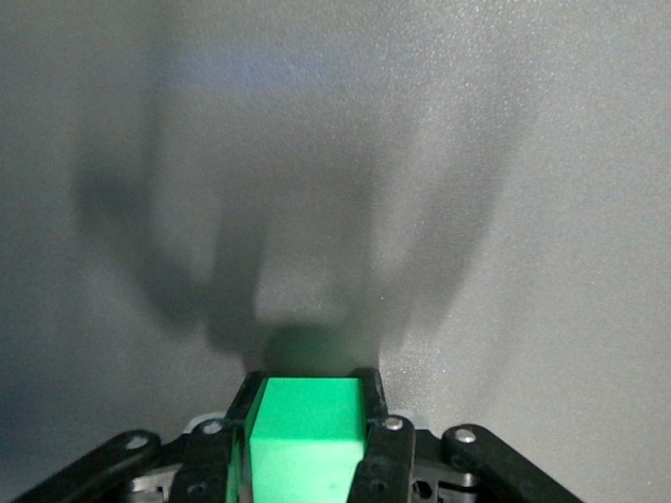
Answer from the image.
Relative to the camera, the green cube at <305, 438> sits at a depth of 11.9 centimetres.
From the viewpoint of this photo, point <637, 54> is 12.2 centimetres away.
Point <447, 131> sits 13.0 centimetres from the camera.
distance from point <375, 19> to the green cube at <305, 438> is roughly 12.5 centimetres
Point <349, 198> and point <173, 216> sit about 6.0 centimetres from each other.
